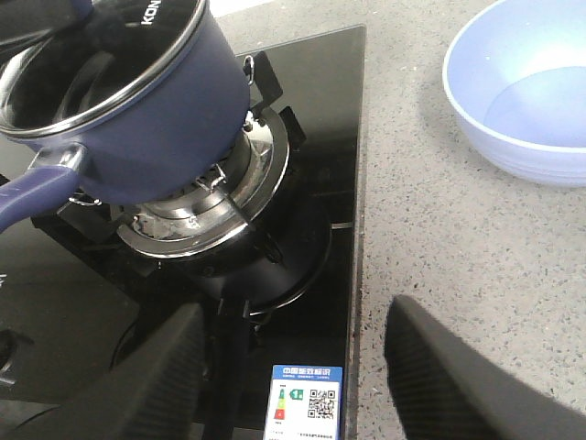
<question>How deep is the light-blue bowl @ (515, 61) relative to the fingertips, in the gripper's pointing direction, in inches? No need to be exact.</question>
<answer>10 inches.</answer>
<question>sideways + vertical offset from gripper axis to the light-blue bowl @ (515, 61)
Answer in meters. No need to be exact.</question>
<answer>Right by 0.16 meters, then up by 0.06 meters.</answer>
